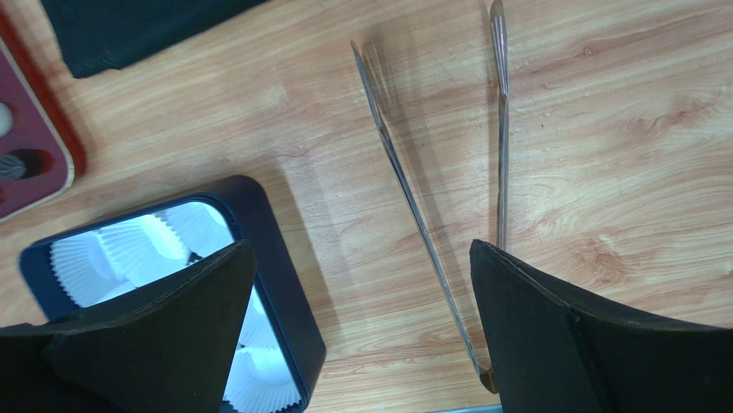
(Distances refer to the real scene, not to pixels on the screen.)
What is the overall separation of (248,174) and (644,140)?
10.87 inches

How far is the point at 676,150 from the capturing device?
236 mm

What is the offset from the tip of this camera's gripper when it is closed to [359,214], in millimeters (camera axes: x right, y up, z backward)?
(-1, 10, -132)

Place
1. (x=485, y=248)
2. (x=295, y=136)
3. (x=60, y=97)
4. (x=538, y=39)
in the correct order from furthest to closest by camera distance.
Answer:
(x=60, y=97)
(x=295, y=136)
(x=538, y=39)
(x=485, y=248)

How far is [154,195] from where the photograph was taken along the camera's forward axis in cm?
30.6

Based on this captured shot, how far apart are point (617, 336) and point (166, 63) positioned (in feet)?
1.01

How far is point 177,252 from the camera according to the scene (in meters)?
0.29

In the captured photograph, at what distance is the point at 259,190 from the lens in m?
0.28

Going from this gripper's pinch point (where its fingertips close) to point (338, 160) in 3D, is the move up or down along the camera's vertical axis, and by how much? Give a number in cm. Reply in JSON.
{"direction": "up", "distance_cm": 5.0}

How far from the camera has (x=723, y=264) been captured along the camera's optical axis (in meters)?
0.25

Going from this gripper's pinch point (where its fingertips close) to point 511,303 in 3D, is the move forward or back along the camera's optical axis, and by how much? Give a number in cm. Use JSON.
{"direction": "back", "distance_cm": 4.5}

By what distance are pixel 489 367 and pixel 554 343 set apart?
0.25 meters

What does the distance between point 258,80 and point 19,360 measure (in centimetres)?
24.2

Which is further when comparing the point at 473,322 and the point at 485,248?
the point at 473,322

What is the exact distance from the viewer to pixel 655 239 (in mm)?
253

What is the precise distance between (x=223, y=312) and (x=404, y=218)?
0.590 ft

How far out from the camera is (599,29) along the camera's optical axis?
0.22 m

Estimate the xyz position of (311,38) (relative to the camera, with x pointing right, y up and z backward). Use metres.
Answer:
(-0.034, 0.113, -0.250)

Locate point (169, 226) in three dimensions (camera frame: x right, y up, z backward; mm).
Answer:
(-141, -16, -270)

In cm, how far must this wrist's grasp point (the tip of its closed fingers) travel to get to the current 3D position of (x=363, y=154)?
13.0

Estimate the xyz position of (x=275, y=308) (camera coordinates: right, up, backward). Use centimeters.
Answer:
(-5.9, -7.2, -25.5)

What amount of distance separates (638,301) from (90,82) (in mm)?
446

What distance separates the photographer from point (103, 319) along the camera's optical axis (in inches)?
2.82

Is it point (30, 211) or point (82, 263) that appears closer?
point (82, 263)

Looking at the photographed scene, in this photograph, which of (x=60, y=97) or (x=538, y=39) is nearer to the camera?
(x=538, y=39)

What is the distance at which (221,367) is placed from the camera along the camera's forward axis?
0.12 meters

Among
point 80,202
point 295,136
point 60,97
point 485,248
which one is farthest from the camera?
point 80,202
